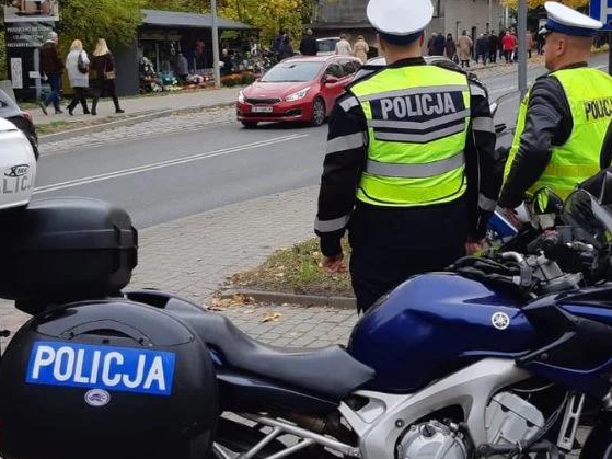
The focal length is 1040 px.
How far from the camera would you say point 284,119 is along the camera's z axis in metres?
21.7

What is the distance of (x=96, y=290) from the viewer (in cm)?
318

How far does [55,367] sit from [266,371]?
596mm

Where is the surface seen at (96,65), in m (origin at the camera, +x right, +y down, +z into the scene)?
(-5.06, -3.98, 25.38)

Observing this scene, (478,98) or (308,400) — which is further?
(478,98)

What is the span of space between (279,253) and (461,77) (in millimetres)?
4691

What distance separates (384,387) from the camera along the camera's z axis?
313cm

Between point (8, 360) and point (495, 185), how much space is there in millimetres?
2202

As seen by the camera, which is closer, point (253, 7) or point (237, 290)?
point (237, 290)

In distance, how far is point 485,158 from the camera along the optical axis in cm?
430

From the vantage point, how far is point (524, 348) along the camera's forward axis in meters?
3.13

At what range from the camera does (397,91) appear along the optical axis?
4.08m

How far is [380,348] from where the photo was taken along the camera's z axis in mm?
3139

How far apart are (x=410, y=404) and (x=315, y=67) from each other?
66.5 ft

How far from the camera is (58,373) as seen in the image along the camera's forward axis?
294cm

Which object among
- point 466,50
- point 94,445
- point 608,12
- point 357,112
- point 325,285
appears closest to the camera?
point 94,445

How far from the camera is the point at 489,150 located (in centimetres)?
428

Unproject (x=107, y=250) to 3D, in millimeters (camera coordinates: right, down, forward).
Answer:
(-591, 61, 3153)

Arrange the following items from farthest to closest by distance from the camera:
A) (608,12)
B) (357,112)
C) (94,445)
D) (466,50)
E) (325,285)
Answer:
(466,50) > (608,12) > (325,285) > (357,112) > (94,445)

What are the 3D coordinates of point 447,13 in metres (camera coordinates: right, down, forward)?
(9.42, -14.38, 68.68)

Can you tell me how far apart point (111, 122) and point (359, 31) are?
42669 millimetres

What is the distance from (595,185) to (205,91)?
32827mm

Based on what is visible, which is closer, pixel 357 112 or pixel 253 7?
pixel 357 112
